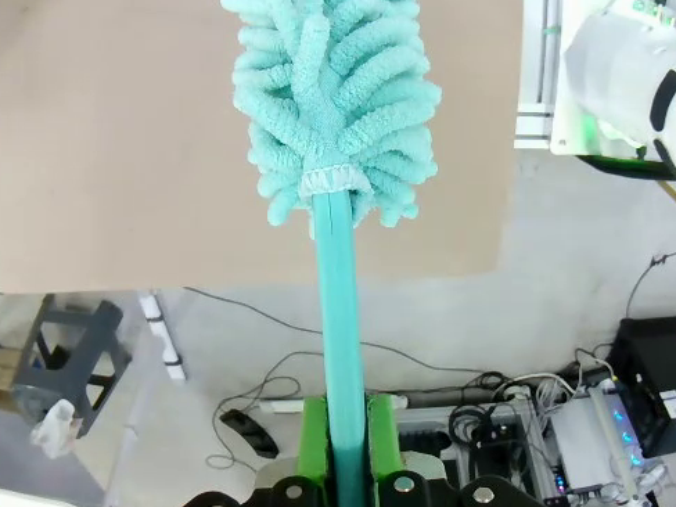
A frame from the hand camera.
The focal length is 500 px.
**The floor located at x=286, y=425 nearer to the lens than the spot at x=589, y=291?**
No

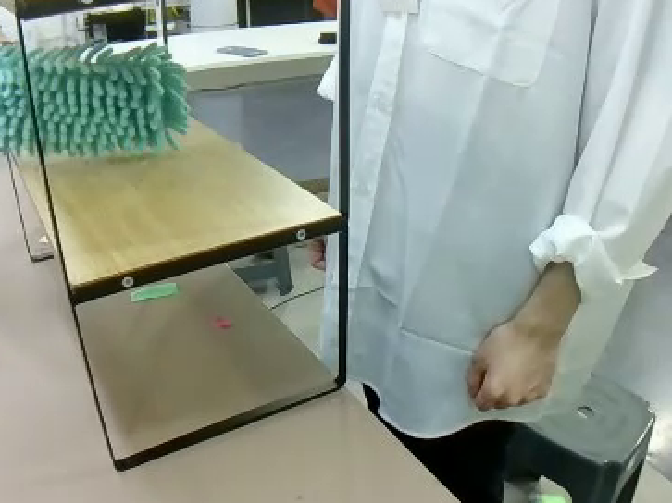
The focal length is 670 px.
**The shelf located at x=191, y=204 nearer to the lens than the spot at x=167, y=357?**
Yes

